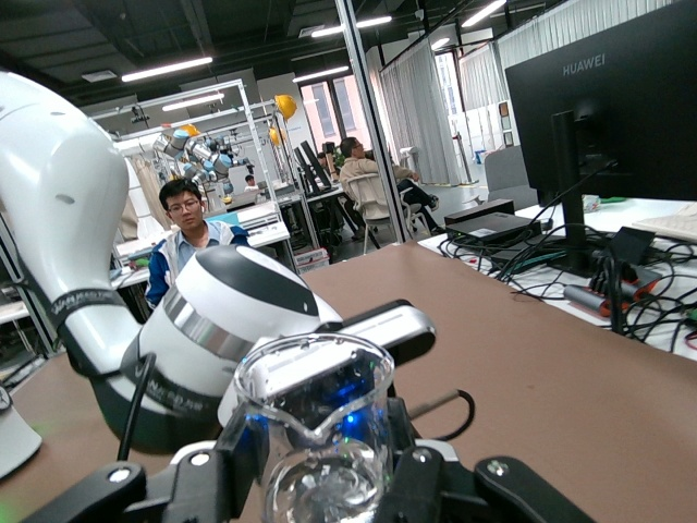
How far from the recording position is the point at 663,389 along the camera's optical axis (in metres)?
0.494

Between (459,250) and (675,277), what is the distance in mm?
546

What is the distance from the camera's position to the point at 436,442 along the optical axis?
14.9 centimetres

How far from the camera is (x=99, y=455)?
67.8 cm

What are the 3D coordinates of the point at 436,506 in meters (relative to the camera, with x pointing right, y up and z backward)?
(0.018, -0.052, -0.089)

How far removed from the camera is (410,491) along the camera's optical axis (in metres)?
0.094

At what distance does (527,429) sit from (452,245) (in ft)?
2.637

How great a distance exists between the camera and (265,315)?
286 mm

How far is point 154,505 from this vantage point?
0.103m

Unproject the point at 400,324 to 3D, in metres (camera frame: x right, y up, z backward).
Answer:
(0.029, -0.036, -0.248)

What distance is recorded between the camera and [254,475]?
0.137 m

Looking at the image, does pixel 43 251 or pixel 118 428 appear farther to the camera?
pixel 43 251

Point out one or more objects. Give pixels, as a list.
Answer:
- glass cup (319, 434)

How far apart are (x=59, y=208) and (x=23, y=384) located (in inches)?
40.46

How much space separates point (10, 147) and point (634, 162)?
3.048ft

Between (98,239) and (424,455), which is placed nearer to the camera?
(424,455)

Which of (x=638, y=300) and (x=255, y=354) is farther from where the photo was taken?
(x=638, y=300)

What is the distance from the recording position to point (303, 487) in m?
0.133
